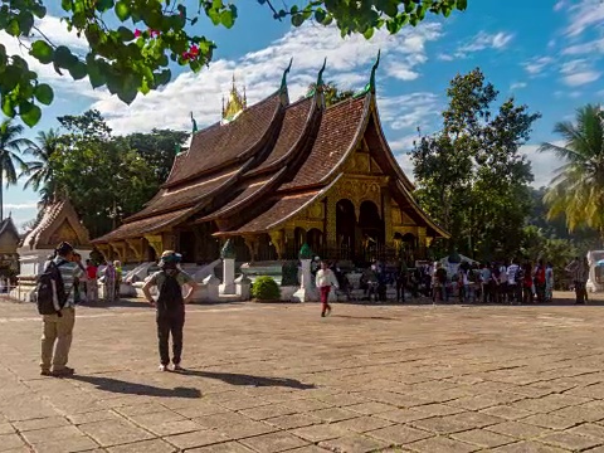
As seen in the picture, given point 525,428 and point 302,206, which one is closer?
point 525,428

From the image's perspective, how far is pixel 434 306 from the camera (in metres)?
15.5

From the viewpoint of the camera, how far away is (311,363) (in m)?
6.23

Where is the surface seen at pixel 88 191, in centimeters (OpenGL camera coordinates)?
(-1232, 200, -3582)

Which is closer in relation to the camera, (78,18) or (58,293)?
(78,18)

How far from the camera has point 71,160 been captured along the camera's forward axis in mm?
36250

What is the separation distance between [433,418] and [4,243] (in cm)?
4192

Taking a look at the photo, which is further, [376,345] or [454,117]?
[454,117]

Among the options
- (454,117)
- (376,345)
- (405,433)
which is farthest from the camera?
(454,117)

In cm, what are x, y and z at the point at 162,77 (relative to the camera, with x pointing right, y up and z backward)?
(-73, 78, -324)

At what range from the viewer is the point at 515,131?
92.8 feet

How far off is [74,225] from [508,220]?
21.1m

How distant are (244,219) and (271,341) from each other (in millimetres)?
14345

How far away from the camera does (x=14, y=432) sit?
379cm

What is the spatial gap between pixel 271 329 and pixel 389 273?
10.5 meters

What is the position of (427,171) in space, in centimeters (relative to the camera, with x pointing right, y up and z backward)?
(600, 262, -2884)

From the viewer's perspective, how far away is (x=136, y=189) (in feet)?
123

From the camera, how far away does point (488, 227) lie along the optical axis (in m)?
30.4

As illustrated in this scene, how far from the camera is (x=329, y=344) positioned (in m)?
7.76

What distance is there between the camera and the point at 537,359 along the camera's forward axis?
618 cm

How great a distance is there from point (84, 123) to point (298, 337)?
33.8 metres

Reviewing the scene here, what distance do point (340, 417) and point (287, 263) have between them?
1491 centimetres

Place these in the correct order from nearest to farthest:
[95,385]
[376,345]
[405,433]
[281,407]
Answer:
1. [405,433]
2. [281,407]
3. [95,385]
4. [376,345]
